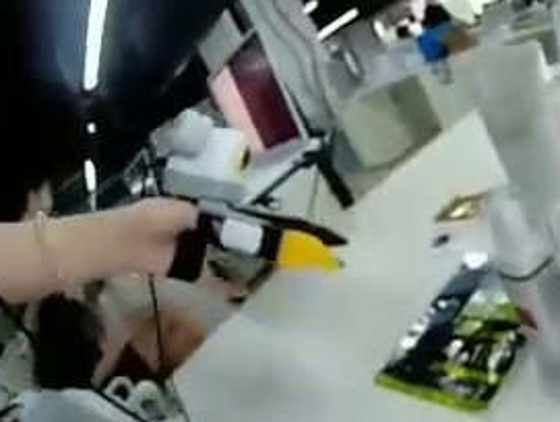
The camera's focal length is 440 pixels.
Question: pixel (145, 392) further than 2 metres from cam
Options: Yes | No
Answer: No

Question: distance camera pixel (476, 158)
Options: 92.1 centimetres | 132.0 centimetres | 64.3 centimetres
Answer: 64.3 centimetres

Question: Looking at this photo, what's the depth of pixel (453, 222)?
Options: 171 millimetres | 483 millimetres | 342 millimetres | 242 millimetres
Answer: 483 millimetres

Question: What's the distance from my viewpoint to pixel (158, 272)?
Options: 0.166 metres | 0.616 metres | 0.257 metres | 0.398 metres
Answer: 0.398 metres

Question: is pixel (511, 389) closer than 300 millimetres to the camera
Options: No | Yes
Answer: Yes

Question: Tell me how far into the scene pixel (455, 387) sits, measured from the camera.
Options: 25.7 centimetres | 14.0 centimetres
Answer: 25.7 centimetres

